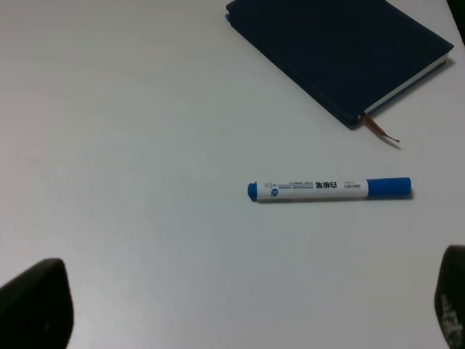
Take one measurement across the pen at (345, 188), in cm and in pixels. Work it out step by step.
True span ≈ 14.2 cm
Edge pixels: (248, 192), (410, 187)
Apparent span = √((410 - 248)² + (192 - 187)²) = 162 px
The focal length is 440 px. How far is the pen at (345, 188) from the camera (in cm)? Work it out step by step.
Depth = focal length · true span / apparent span = 440 · 14.2 / 162 = 38.6 cm
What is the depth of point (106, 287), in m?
0.114
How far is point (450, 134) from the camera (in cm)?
43.6
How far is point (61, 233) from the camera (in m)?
0.375
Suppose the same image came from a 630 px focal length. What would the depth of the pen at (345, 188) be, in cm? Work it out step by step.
Depth = focal length · true span / apparent span = 630 · 14.2 / 162 = 55.2 cm
